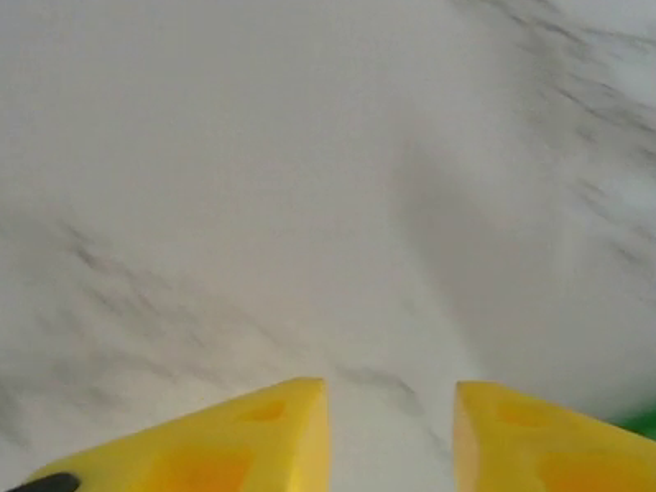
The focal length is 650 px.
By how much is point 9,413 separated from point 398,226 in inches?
2.78

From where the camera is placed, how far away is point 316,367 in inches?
4.70

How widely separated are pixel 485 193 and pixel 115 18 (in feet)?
0.24

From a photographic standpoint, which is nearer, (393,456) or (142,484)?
(142,484)

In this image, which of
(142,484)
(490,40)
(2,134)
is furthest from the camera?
(490,40)

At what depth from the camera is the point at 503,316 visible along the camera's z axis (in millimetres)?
132

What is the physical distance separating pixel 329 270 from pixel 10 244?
0.05 metres

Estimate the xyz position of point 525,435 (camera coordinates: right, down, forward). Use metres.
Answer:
(0.022, 0.021, 0.072)

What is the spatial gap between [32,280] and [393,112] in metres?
0.07

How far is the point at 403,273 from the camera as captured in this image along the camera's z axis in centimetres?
12.3

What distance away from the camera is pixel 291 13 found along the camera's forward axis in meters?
0.11

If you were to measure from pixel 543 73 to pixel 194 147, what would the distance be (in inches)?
2.84

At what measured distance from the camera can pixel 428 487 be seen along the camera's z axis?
0.431 feet

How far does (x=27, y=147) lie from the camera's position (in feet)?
0.32

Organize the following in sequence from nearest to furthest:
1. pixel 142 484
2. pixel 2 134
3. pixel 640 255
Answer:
pixel 142 484, pixel 2 134, pixel 640 255

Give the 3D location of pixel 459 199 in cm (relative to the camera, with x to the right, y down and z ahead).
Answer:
(2.6, -0.9, 12.5)

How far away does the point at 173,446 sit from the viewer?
0.238 ft

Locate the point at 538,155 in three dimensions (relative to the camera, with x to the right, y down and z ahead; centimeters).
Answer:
(4.4, -1.9, 13.0)

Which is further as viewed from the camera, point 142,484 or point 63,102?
point 63,102

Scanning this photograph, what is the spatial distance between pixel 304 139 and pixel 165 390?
0.05 metres

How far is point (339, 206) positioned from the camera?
0.383 feet

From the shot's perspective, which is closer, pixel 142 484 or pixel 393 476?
pixel 142 484

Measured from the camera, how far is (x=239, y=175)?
0.11 meters
